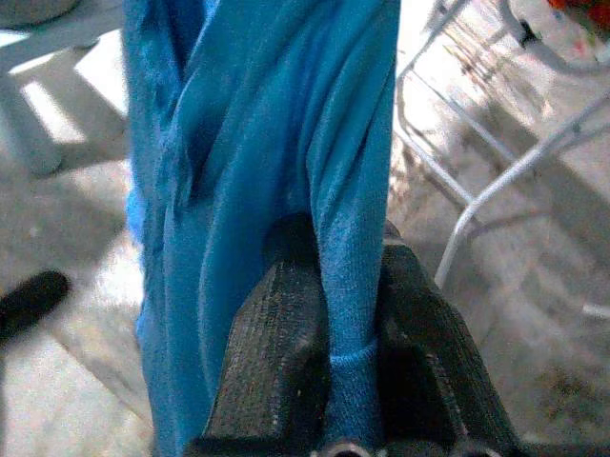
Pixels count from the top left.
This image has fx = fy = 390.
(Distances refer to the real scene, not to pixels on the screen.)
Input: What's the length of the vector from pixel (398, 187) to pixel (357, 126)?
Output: 96.9 cm
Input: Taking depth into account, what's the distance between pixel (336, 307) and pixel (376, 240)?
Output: 1.3 cm
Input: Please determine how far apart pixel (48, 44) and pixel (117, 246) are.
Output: 35.8 cm
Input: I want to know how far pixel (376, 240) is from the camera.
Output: 6.5 cm
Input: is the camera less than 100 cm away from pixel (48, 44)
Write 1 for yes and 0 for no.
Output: 1
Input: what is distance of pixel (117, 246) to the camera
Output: 74.8 cm
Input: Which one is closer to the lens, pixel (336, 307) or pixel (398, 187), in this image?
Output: pixel (336, 307)
